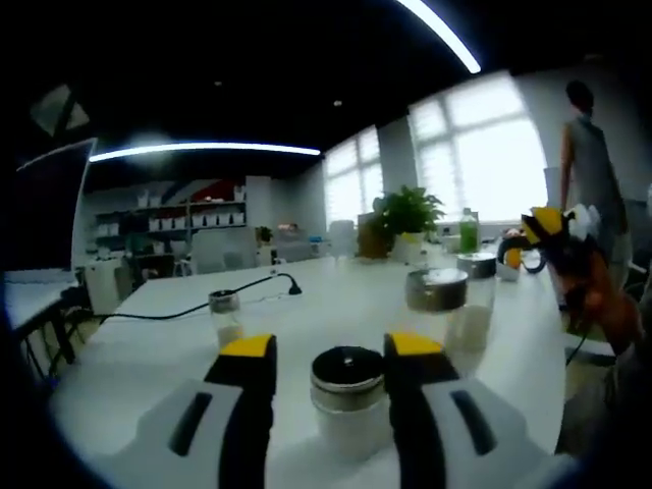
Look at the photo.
Input: Relative to the camera, is the seasoning bottle at (347, 402) farther off than the small shaker at (225, 316)? Yes or no?
Output: no
Input: Can you tell me whether point (233, 152) or point (454, 256) is closer to the camera?
Output: point (454, 256)
Input: how far is it point (449, 116) to the small shaker at (225, 316)
(in centimeters) Digits only.
Output: 299.3
Input: Let me know the depth of the potted plant at (408, 216). (in centimeters) Digits only.
Output: 95.2
